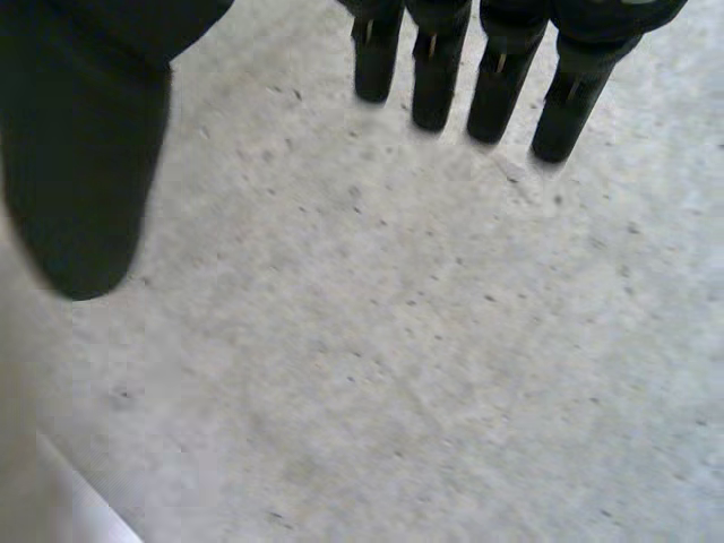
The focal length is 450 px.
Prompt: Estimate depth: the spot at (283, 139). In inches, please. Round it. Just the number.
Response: 20

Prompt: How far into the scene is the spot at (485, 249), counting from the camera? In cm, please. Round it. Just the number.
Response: 52

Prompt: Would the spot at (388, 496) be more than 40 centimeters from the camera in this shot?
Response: Yes

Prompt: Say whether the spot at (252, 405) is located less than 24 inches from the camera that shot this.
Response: Yes

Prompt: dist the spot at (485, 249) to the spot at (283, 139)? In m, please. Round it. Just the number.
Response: 0.26

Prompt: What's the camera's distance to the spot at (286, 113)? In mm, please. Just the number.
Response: 498

